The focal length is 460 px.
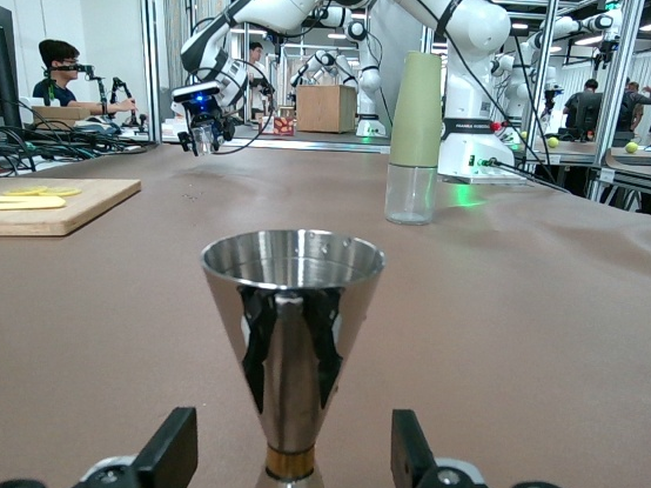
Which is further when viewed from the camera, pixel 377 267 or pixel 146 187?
pixel 146 187

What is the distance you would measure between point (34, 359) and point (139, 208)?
1.470ft

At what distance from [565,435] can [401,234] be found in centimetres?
39.7

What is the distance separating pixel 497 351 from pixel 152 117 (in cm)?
184.4

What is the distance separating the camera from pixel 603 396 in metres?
0.26

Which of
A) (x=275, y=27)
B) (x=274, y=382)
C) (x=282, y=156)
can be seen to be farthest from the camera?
(x=282, y=156)

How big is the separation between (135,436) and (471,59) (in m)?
1.14

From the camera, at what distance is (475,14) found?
3.413 ft

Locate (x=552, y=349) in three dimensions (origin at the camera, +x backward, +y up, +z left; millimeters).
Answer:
(-315, -74, -159)

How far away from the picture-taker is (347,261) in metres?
0.13

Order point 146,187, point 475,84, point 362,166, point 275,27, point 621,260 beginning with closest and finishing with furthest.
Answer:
point 621,260
point 146,187
point 275,27
point 475,84
point 362,166

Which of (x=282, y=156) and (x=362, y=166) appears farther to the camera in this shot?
(x=282, y=156)

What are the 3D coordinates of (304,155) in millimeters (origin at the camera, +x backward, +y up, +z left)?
(-1602, 308, 72)

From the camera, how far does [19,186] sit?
73.6cm

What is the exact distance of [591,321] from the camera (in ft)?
1.19

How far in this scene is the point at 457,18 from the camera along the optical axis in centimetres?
105.3

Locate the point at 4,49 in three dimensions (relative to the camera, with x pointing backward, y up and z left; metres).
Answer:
(-1.250, 0.533, 0.885)

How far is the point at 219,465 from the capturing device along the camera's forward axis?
198 millimetres

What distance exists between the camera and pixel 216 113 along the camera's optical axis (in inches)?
40.99

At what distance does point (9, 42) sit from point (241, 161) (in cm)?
75.0

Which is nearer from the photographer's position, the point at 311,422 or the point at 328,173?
the point at 311,422

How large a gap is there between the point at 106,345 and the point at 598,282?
17.54 inches

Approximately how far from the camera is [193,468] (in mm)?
150
